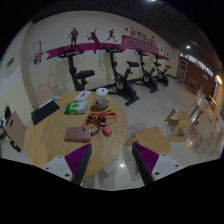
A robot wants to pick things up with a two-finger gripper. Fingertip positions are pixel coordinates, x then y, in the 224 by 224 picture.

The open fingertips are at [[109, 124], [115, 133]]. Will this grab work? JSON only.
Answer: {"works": false, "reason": "misses"}

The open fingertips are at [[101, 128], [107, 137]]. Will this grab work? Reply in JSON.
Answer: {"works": false, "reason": "slips"}

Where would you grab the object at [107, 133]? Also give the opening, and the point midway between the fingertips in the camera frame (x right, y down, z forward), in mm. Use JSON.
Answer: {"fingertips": [[102, 127], [109, 136]], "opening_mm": 88, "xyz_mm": [-38, 124, 534]}

